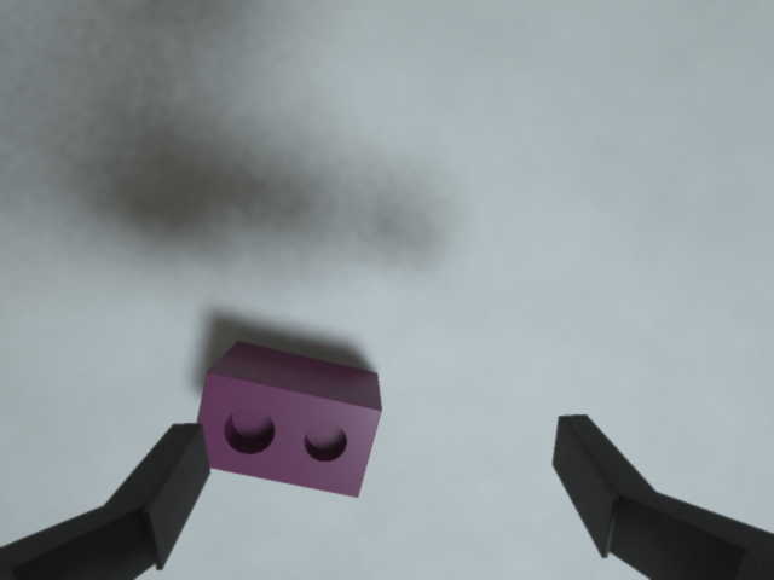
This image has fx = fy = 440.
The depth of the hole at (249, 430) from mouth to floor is 0.4in.
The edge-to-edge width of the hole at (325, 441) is 0.6in.
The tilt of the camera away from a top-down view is 9 deg.
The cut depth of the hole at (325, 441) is 0.3in.
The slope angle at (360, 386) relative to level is 90 deg.
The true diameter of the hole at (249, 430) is 0.7in.
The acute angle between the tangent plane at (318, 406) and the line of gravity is 90 deg.
